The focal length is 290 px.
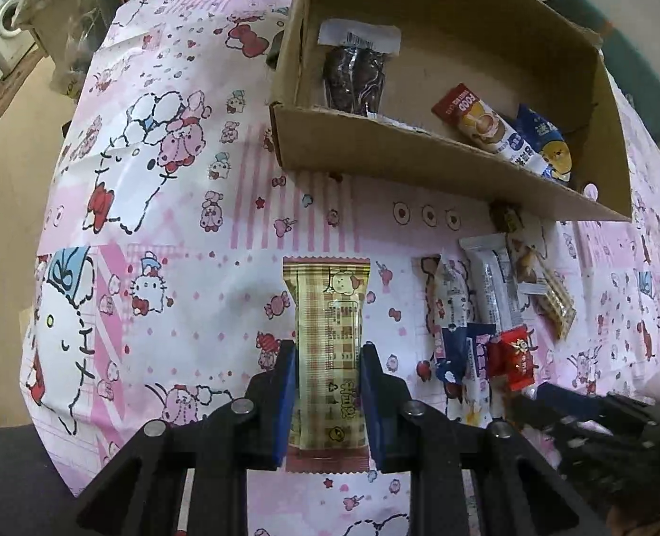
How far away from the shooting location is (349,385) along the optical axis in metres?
0.108

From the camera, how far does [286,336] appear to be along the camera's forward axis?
16.4 centimetres

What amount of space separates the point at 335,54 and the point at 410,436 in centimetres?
24.8

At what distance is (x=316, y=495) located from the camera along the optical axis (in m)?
0.136

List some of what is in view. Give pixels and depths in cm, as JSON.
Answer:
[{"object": "blue-and-white packet", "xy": [450, 334], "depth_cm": 17.0}, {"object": "pink cartoon-print bedsheet", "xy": [145, 257], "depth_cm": 15.7}, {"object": "red packet", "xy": [515, 358], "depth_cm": 15.9}, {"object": "blue bag", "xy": [543, 144], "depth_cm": 19.9}, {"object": "tan checked snack bar", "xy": [329, 343], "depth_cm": 11.1}, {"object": "dark chocolate packet", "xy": [357, 78], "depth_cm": 19.1}]

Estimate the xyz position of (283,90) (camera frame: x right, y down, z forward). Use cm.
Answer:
(-1.9, -7.2, 10.2)

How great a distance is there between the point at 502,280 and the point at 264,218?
0.171 meters

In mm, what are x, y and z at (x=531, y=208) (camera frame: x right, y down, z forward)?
(173, -53, 205)

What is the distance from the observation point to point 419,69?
20.5 centimetres

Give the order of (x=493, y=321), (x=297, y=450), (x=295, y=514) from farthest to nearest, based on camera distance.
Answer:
(x=493, y=321) → (x=295, y=514) → (x=297, y=450)

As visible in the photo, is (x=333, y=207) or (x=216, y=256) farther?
(x=333, y=207)

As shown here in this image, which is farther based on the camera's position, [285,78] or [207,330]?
[207,330]

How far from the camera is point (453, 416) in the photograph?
166 mm

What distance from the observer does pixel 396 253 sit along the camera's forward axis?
192 millimetres

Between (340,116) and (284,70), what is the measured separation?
1.27 inches

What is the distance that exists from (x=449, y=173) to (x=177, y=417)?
0.220m

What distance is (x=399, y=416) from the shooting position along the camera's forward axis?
0.073m

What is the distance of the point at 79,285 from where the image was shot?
0.146 meters
